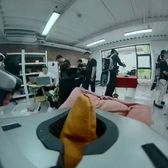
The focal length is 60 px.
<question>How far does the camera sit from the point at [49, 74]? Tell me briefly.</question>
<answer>The point at [49, 74] sits 2000 mm from the camera.</answer>
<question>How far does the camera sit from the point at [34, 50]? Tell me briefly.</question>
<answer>The point at [34, 50] sits 2375 mm from the camera.</answer>
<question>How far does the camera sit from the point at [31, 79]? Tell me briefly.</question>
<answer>The point at [31, 79] sits 1456 mm from the camera.</answer>
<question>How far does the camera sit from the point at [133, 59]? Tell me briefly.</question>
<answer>The point at [133, 59] sits 3247 mm from the camera.</answer>
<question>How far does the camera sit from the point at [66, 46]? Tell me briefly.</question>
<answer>The point at [66, 46] sits 3207 mm from the camera.</answer>
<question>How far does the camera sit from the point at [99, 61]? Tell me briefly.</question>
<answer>The point at [99, 61] sits 4555 mm from the camera.</answer>
